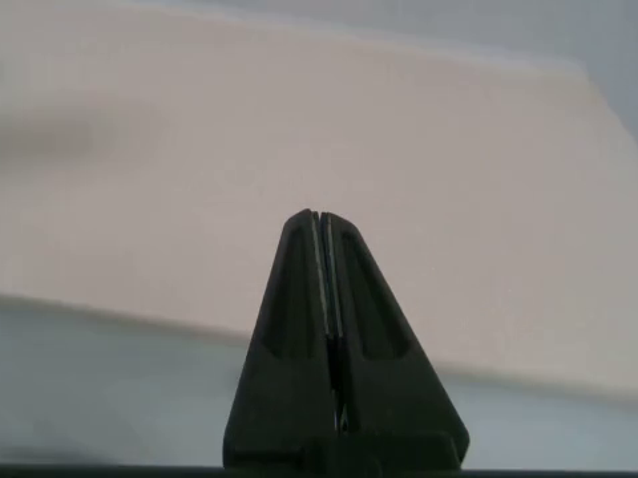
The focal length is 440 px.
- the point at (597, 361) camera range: 0.353 meters
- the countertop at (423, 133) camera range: 0.511 meters
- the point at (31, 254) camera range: 0.333 meters
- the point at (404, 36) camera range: 0.678 meters
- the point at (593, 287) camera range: 0.394 meters
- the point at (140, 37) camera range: 0.568 meters
